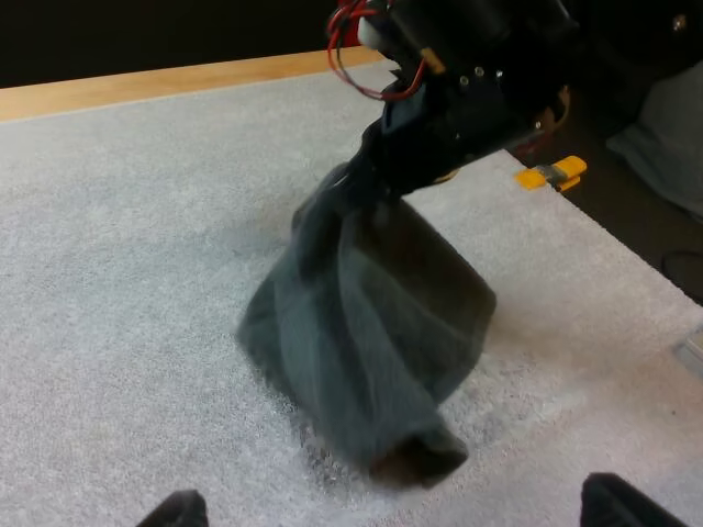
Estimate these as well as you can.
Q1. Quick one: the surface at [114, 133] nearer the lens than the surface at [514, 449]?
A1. no

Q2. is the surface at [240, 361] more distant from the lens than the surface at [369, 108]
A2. no

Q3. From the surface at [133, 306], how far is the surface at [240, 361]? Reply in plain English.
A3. roughly 3.7 in

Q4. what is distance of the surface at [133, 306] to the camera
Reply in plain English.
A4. 20.3 in or so.

